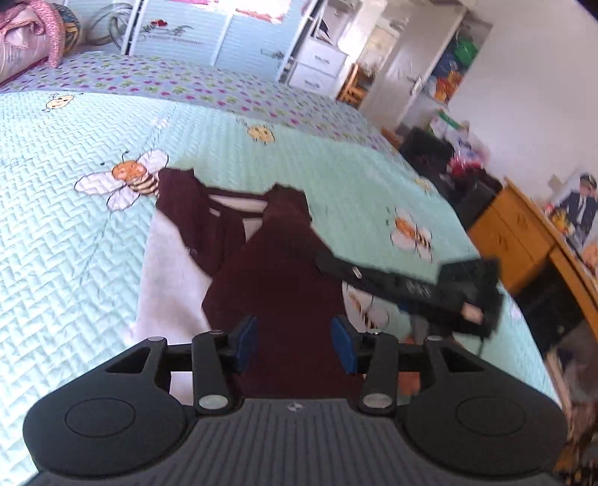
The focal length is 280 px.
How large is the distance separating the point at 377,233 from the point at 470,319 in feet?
1.042

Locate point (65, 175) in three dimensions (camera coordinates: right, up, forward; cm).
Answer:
(-34.3, 11.7, 29.9)

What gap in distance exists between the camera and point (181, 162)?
1.408ft

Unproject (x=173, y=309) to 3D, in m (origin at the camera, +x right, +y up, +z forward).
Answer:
(-0.112, -0.052, 0.240)

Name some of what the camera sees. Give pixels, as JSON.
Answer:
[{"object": "maroon-and-white fleece garment", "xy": [277, 277]}]

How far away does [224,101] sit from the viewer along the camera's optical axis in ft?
2.447

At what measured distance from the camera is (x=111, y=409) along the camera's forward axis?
0.164 ft

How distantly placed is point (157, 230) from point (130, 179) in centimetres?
14.0

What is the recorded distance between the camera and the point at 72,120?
39.7cm

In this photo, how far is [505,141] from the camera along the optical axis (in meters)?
1.422

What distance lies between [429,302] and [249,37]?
2.212 meters

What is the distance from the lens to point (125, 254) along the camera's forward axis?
0.270 meters

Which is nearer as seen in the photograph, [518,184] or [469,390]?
[469,390]

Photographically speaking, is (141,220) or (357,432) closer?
(357,432)

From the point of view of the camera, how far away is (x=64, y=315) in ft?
0.630

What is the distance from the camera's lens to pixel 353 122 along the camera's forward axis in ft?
3.714

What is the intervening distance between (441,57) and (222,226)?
2666 mm

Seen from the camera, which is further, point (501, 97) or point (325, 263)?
point (501, 97)
